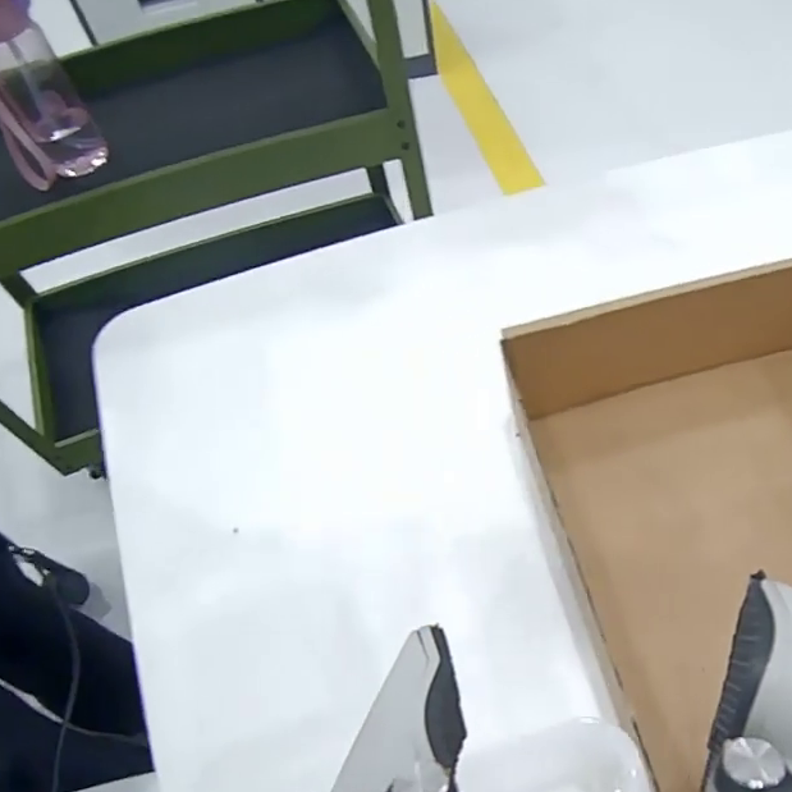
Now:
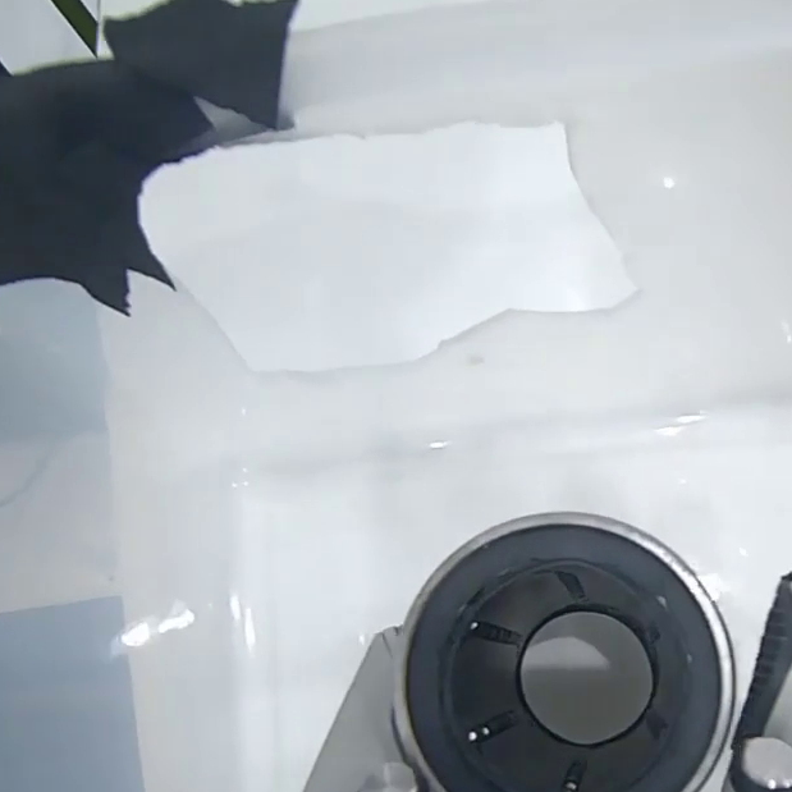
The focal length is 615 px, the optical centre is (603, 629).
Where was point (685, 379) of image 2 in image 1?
[496, 790]
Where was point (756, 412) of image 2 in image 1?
[540, 790]
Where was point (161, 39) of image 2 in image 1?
out of view
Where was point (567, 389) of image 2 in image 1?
out of view
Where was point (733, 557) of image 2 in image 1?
out of view
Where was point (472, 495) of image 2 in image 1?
out of view
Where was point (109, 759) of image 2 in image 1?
out of view
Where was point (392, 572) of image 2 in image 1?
out of view
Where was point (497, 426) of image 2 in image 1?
out of view
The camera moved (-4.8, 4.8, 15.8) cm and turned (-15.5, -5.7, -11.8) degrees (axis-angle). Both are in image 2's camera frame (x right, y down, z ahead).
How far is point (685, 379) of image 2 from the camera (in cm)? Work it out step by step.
Same point in image 1: (496, 790)
Lens distortion: small
Without the rotation = (496, 790) rotated by (15.5, 5.7, 11.8) degrees = (548, 602)
Shift in y = 602 - 379 = 223 px
Pixels from centre = 602 - 629 = -27 px
Depth = (focal length * move down - pixels from centre * move ahead) / shift = (615 * 4.8 - (-27) * 15.8) / 223 = (2952 - (-426.6)) / 223 = 3378.6 / 223 = 15.2 cm
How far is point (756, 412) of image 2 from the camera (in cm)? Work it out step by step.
Same point in image 1: (540, 790)
Lens distortion: small
Without the rotation = (540, 790) rotated by (15.5, 5.7, 11.8) degrees = (589, 611)
Shift in y = 611 - 412 = 199 px
Pixels from centre = 611 - 629 = -18 px
Depth = (focal length * move down - pixels from centre * move ahead) / shift = (615 * 4.8 - (-18) * 15.8) / 199 = (2952 - (-284.4)) / 199 = 3236.4 / 199 = 16.3 cm
